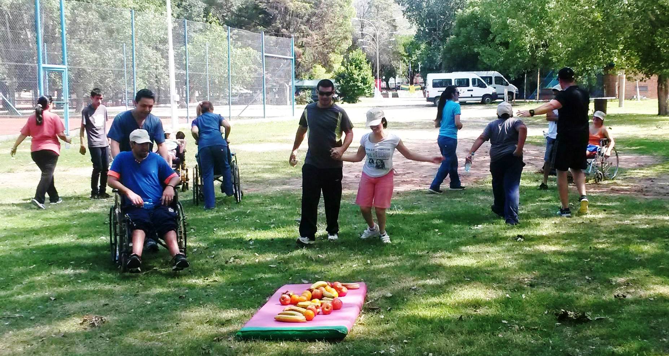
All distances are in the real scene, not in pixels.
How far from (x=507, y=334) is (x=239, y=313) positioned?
2109mm

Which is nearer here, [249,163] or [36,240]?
[36,240]

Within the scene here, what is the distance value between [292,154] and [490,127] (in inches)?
108

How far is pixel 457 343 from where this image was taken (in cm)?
478

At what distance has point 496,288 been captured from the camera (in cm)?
611

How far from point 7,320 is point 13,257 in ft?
7.45

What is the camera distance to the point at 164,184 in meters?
7.16

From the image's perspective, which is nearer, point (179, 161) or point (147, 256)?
point (147, 256)

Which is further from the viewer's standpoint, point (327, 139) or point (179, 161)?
point (179, 161)

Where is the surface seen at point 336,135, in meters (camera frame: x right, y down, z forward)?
(0.02, -0.47, 7.75)

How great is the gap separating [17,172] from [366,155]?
1005 centimetres

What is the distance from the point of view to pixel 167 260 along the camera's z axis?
24.1 feet

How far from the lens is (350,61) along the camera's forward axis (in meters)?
60.0

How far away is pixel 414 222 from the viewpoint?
9.20 metres

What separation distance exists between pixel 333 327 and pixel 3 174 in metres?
12.1

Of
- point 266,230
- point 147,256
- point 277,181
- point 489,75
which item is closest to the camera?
point 147,256

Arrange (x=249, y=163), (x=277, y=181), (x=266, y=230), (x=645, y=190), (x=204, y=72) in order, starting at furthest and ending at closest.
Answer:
1. (x=204, y=72)
2. (x=249, y=163)
3. (x=277, y=181)
4. (x=645, y=190)
5. (x=266, y=230)

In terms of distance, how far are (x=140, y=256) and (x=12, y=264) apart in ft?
5.32

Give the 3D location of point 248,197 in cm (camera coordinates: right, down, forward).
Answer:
(-142, 33, 1153)

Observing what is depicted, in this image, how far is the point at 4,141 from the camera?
20562 millimetres

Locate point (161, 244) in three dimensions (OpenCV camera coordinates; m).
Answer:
(-1.77, 0.68, 7.07)

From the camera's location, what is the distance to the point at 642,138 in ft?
67.8

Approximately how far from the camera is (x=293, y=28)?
71.6 metres
